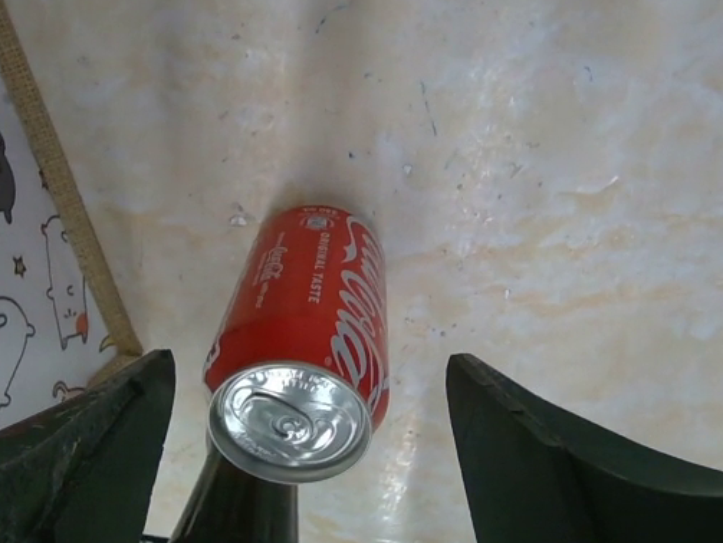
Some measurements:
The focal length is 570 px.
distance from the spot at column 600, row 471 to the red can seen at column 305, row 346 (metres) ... 0.111
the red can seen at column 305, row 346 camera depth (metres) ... 0.174
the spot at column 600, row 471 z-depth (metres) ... 0.074
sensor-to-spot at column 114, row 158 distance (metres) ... 0.256
